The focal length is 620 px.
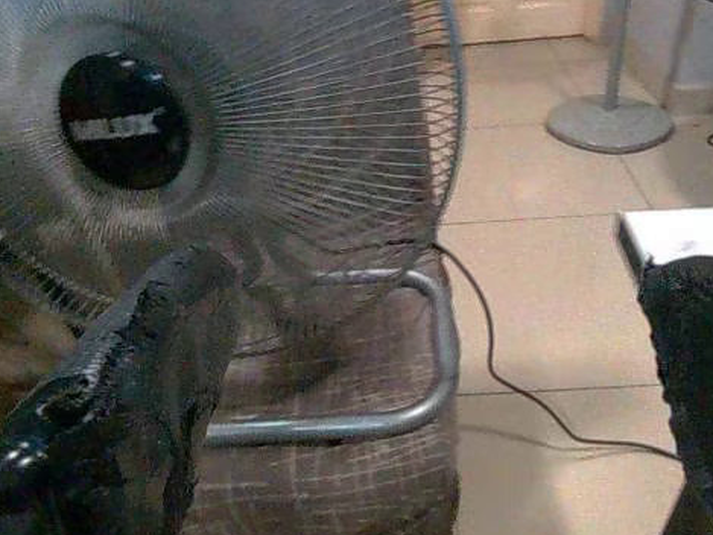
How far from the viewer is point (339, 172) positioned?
0.37 m

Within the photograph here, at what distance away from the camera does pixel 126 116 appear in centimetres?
35.2

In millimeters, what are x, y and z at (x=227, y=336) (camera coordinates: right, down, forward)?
(-19, 10, 96)

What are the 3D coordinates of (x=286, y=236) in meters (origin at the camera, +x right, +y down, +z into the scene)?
(-0.045, -0.021, 0.408)

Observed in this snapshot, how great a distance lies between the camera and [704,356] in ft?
0.26

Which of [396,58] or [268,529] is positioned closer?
[396,58]

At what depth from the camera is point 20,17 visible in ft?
1.12

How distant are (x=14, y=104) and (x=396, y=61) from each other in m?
0.22

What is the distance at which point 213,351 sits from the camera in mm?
90

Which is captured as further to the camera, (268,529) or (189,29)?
(268,529)

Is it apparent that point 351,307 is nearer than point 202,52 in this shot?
No

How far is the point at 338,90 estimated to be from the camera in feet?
1.12

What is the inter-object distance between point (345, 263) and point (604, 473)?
24.58 inches

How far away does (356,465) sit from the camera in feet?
1.58

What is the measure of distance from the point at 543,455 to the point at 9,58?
2.679 feet

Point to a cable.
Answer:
(491, 367)

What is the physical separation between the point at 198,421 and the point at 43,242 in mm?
401

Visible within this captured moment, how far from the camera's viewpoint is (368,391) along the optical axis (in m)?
0.52
